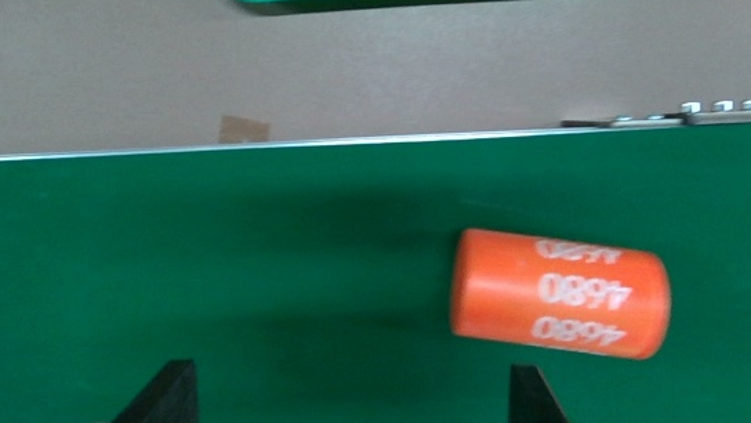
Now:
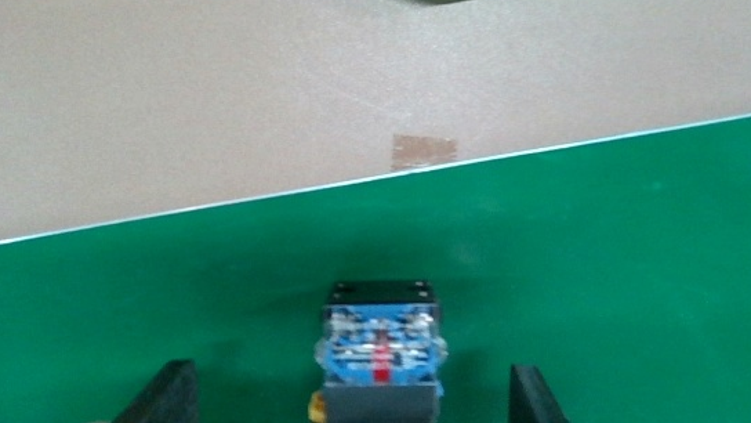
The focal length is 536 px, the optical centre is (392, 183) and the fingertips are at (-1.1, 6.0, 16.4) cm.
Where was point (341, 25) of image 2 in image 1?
[182, 24]
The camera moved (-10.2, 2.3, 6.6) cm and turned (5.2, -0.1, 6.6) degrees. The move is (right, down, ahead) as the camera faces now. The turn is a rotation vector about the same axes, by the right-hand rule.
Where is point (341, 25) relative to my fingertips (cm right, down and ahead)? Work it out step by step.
Same point in image 1: (182, 24)
Lens distortion: small
With the camera's turn undone = (182, 24) rotated by (-5.2, 0.1, -6.6) degrees = (174, 100)
Parallax in x = 174 - 341 = -167 px
Pixels from centre = 174 - 392 = -218 px
Depth = (focal length * move right - pixels from centre * move ahead) / parallax = (536 * (-10.2) - (-218) * 6.6) / (-167) = (-5467.2 - (-1438.8)) / (-167) = -4028.4 / (-167) = 24.1 cm
Right of the camera = (x - centre x) * depth / focal length = (341 - 392) * 24.1 / 536 = -2.3 cm
Down from the camera = (y - centre y) * depth / focal length = (25 - 183) * 24.1 / 536 = -7.1 cm
Offset = (right, down, depth) - fingertips = (-2.3, -7.1, 24.1) - (-1.1, 6.0, 16.4) = (-1.2, -13.1, 7.7) cm
Would the fingertips close on that exact spot? no
